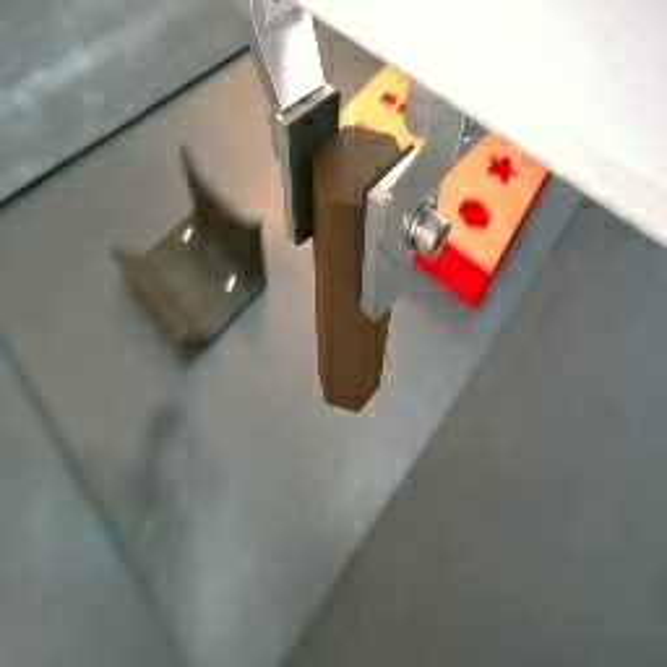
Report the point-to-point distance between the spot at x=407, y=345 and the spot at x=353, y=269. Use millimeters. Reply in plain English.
The distance is about 295 millimeters.
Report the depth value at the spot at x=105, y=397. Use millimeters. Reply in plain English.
Approximately 386 millimeters.
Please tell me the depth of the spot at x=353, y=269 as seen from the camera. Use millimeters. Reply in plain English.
About 136 millimeters from the camera.
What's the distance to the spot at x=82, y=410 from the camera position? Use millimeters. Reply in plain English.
About 380 millimeters.
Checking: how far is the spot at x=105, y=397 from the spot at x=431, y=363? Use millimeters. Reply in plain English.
Just about 319 millimeters.
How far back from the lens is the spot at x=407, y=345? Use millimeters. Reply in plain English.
It's about 420 millimeters away.
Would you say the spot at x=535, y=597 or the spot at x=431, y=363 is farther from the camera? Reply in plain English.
The spot at x=431, y=363.
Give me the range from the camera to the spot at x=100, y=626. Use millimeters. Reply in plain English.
278 millimeters, roughly.
